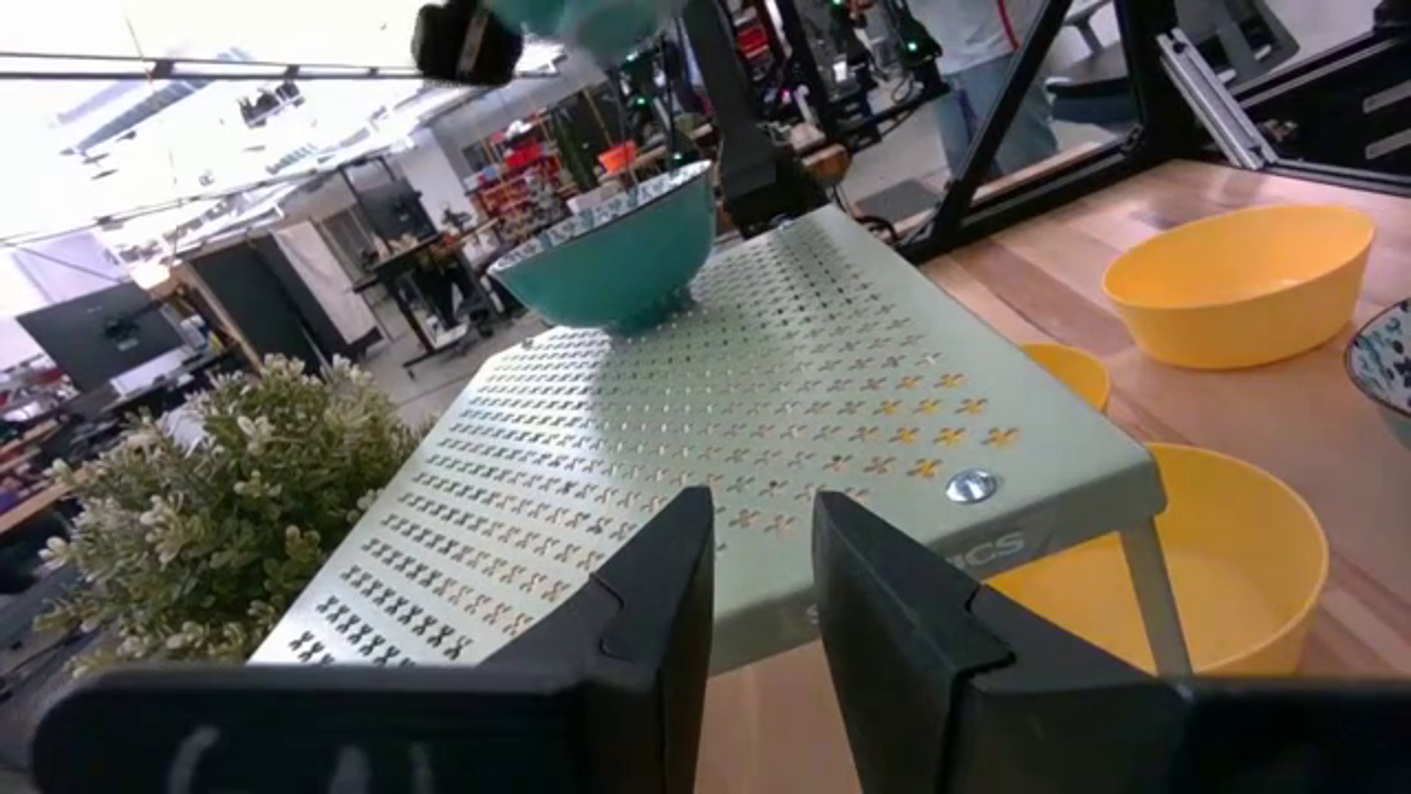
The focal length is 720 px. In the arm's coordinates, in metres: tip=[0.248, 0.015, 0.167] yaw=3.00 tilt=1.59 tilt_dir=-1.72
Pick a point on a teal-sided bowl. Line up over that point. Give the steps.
Teal-sided bowl: at (600, 274)
Where the gripper would land: below the picture
Offset right in the picture ≈ -0.053 m
Offset up in the picture ≈ 0.215 m
Picture right, in the arm's axes = (cos(yaw), sin(yaw)) = (cos(3.00), sin(3.00)) = (-0.990, 0.141)
Picture up, in the arm's axes = (-sin(yaw), cos(yaw)) = (-0.141, -0.990)
Move = offset right * picture right + offset up * picture up = -0.053 * (-0.990, 0.141) + 0.215 * (-0.141, -0.990) = (0.022, -0.220) m
New position = tip + move = (0.248, 0.015) + (0.022, -0.220) = (0.270, -0.205) m
Length of the move = sqrt(0.022^2 + (-0.220)^2) = 0.221 m
Lined up before moving (within 0.02 m)? 0.221 >= 0.02, so no
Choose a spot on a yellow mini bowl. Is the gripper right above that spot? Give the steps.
Yellow mini bowl: at (1275, 301)
Where the gripper would land: below the picture
Offset right in the picture ≈ 0.226 m
Offset up in the picture ≈ 0.235 m
Picture right, in the arm's axes = (cos(yaw), sin(yaw)) = (cos(3.00), sin(3.00)) = (-0.990, 0.141)
Picture up, in the arm's axes = (-sin(yaw), cos(yaw)) = (-0.141, -0.990)
Move = offset right * picture right + offset up * picture up = 0.226 * (-0.990, 0.141) + 0.235 * (-0.141, -0.990) = (-0.257, -0.201) m
New position = tip + move = (0.248, 0.015) + (-0.257, -0.201) = (-0.009, -0.186) m
Length of the move = sqrt((-0.257)^2 + (-0.201)^2) = 0.326 m
Lined up (within 0.02 m)? 0.326 >= 0.02, so no
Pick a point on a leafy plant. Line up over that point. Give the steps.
Leafy plant: at (217, 517)
Where the gripper would land: below the picture
Offset right in the picture ≈ -0.246 m
Offset up in the picture ≈ 0.177 m
Picture right, in the arm's axes = (cos(yaw), sin(yaw)) = (cos(3.00), sin(3.00)) = (-0.990, 0.141)
Picture up, in the arm's axes = (-sin(yaw), cos(yaw)) = (-0.141, -0.990)
Move = offset right * picture right + offset up * picture up = -0.246 * (-0.990, 0.141) + 0.177 * (-0.141, -0.990) = (0.219, -0.210) m
New position = tip + move = (0.248, 0.015) + (0.219, -0.210) = (0.467, -0.195) m
Length of the move = sqrt(0.219^2 + (-0.210)^2) = 0.303 m
Lined up before moving (within 0.02 m)? 0.303 >= 0.02, so no
